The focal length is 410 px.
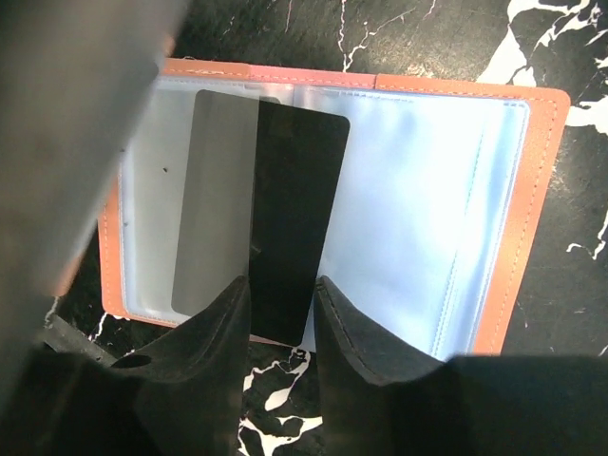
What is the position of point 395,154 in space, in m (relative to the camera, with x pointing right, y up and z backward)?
(0.031, 0.025, -0.142)

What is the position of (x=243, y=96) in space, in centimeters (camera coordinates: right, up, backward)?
(-2.1, 4.6, -14.3)

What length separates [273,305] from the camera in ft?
0.527

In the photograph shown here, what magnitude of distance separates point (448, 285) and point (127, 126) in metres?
0.131

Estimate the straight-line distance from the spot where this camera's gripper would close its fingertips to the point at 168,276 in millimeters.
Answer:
49

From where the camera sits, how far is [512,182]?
140 millimetres

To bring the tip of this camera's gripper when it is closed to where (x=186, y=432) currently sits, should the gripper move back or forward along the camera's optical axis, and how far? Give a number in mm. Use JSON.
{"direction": "back", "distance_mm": 94}

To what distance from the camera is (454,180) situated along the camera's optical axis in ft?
0.465

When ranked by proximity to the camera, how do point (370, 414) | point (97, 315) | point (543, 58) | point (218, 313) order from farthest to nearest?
point (97, 315)
point (543, 58)
point (218, 313)
point (370, 414)

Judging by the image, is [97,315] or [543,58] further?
[97,315]

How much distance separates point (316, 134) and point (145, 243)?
7.9 cm

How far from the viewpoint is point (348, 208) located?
14.8 centimetres

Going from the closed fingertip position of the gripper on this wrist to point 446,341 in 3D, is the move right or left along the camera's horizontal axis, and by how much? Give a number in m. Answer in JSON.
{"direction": "right", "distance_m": 0.061}

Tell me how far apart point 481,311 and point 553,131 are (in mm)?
65

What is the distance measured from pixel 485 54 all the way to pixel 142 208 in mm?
132

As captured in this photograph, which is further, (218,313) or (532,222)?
(532,222)

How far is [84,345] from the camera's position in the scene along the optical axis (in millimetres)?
184

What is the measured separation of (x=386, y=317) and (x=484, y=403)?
0.127 m

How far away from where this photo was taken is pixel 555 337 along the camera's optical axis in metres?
0.152

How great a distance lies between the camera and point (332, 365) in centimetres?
8.9

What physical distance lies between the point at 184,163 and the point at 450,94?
9.5 centimetres

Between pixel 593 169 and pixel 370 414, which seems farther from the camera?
pixel 593 169

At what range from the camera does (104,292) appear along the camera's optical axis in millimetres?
172

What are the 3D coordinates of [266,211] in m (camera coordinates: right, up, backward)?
(-0.014, 0.006, -0.151)

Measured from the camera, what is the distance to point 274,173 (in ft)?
0.483

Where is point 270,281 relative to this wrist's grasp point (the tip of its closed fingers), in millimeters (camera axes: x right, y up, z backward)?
(-5, 0, -9)

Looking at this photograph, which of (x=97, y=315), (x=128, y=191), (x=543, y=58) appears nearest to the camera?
(x=543, y=58)
